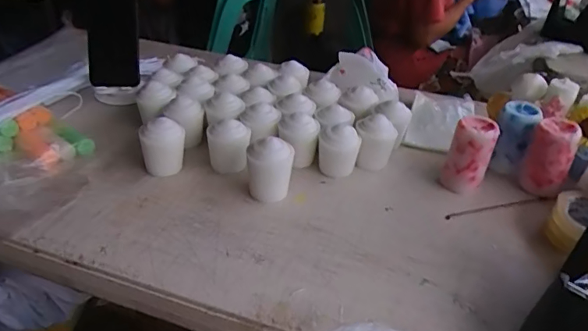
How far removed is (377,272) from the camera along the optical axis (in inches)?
19.36

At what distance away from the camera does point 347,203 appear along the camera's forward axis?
591mm

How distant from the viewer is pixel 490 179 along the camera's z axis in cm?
64.5

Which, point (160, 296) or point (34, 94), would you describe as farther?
point (34, 94)

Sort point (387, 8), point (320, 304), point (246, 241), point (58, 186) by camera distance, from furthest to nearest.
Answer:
point (387, 8)
point (58, 186)
point (246, 241)
point (320, 304)

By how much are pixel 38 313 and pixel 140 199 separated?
1.388ft

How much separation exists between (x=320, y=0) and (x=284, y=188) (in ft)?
6.141

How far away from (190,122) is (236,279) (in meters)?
0.264

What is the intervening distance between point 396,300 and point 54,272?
36.3 cm

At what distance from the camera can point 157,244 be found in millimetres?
507

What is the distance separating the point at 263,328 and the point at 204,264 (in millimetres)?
97

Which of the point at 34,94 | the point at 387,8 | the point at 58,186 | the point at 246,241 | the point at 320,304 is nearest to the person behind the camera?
the point at 320,304

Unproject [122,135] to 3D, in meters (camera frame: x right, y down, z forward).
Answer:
(-0.258, -0.045, 0.699)

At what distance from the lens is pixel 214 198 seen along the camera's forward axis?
584mm

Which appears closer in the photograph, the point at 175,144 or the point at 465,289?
the point at 465,289

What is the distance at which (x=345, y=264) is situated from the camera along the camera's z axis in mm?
503

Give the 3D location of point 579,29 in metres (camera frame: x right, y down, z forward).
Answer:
(0.704, -0.336, 1.146)

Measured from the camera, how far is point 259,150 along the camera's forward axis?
54.6 centimetres

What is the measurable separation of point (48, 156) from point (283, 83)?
0.352 m

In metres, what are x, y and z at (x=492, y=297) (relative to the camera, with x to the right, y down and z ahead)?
(0.200, 0.133, 0.468)

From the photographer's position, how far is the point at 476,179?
0.612 m

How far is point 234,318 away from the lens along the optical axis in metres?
0.444
